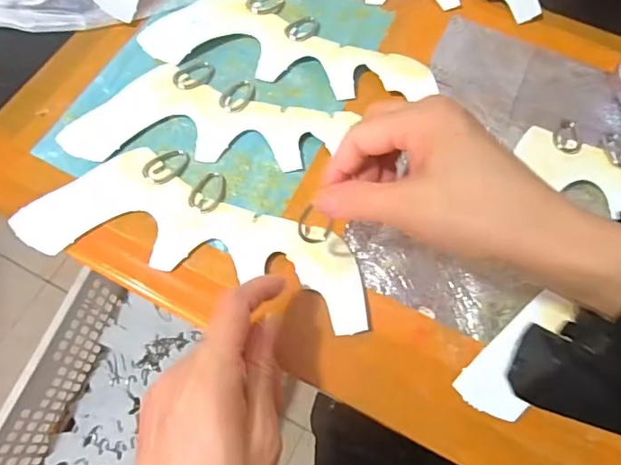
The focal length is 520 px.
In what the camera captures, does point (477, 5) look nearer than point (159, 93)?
No

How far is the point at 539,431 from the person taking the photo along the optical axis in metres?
0.308

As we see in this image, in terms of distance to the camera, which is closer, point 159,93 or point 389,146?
point 389,146

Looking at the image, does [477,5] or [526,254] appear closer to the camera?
[526,254]

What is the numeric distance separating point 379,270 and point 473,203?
0.367ft

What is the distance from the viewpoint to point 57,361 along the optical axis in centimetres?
86.1

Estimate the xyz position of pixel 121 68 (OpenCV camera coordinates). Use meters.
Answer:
(-0.143, -0.124, 0.391)

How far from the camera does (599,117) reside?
388mm

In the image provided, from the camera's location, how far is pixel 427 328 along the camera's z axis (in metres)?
0.325

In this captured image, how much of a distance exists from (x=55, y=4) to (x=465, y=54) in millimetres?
326

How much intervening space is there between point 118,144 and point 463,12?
29.1 centimetres

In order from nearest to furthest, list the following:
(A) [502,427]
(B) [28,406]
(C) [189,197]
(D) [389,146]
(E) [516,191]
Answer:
1. (E) [516,191]
2. (D) [389,146]
3. (A) [502,427]
4. (C) [189,197]
5. (B) [28,406]

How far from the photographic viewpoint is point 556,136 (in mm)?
373

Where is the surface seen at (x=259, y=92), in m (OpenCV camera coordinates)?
(-0.038, -0.105, 0.388)

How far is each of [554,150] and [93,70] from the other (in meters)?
0.343

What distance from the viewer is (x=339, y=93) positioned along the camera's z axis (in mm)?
384

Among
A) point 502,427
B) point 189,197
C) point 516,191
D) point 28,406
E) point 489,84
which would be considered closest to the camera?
point 516,191

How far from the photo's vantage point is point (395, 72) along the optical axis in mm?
384

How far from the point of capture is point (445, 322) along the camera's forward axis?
0.330 metres

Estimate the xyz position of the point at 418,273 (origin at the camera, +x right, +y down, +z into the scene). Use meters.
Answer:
(0.070, 0.026, 0.339)

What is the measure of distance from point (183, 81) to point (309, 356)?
0.717 ft

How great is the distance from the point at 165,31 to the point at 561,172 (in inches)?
12.24

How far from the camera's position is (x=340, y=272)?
12.99 inches
